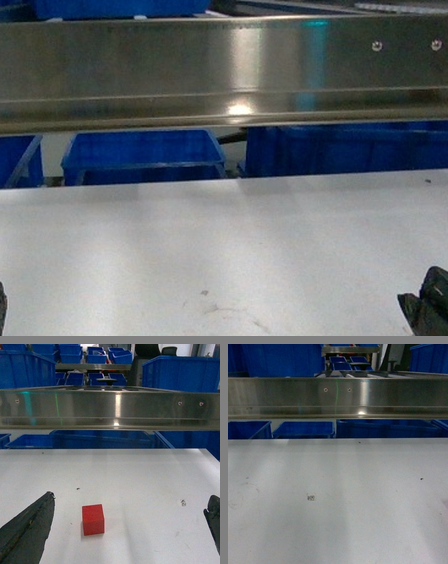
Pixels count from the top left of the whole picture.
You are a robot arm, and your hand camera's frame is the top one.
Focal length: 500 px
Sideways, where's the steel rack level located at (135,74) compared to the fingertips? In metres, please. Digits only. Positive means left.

0.038

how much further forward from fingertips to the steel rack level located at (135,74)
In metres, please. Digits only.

0.359

